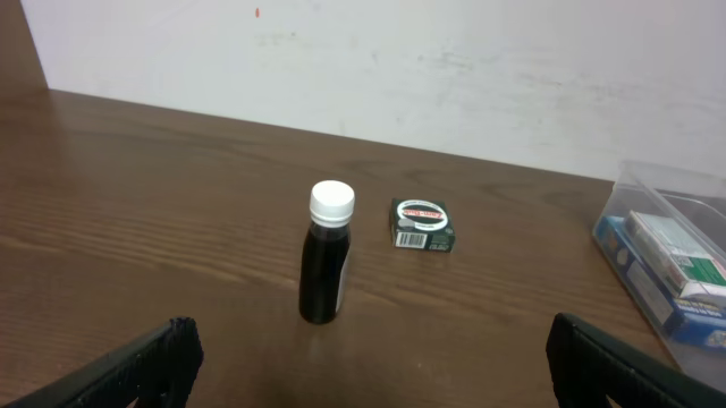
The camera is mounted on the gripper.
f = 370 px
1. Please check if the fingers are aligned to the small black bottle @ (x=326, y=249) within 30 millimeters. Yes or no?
No
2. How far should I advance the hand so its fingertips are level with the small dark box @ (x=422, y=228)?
Roughly 260 millimeters.
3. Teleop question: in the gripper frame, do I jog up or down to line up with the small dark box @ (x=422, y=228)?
Move the gripper down.
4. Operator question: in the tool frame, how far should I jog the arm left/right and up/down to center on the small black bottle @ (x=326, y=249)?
Shift 27 millimeters left and 70 millimeters down.
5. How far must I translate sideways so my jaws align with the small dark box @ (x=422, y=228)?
59 millimeters right.
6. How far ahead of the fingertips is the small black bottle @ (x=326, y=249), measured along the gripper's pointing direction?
About 147 millimeters along the axis.
